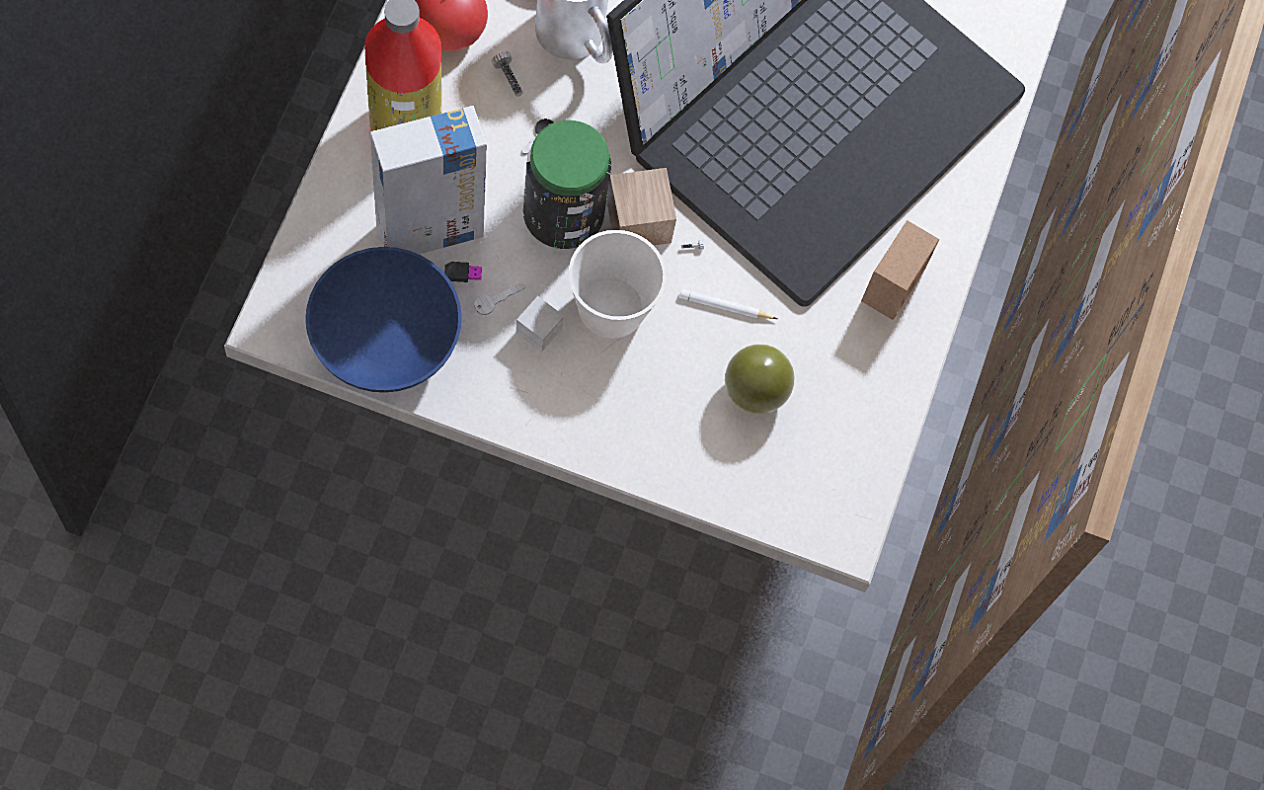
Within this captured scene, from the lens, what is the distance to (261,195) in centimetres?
311.7

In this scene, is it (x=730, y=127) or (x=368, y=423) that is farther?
(x=368, y=423)

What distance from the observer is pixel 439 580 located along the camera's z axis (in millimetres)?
2945

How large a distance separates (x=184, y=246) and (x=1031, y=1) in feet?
3.847

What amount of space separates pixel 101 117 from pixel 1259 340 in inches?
63.64

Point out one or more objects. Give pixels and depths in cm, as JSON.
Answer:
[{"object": "cube", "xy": [643, 204], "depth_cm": 211.1}, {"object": "ball", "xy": [759, 378], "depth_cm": 205.0}]

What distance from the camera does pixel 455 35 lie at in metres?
2.165

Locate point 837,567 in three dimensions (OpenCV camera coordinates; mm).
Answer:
(185, 155, 2058)

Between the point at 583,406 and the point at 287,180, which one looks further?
the point at 287,180

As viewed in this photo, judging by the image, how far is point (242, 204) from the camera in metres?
3.110

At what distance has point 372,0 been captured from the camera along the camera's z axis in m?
3.236

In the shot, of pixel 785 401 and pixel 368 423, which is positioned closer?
pixel 785 401

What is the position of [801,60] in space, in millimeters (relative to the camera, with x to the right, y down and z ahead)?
(164, -324, 2223)

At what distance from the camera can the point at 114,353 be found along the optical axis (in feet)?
9.115

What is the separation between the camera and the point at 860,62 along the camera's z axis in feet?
7.307

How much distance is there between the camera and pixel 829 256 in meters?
2.153

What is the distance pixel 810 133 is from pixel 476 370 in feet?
1.310

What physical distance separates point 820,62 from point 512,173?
321mm
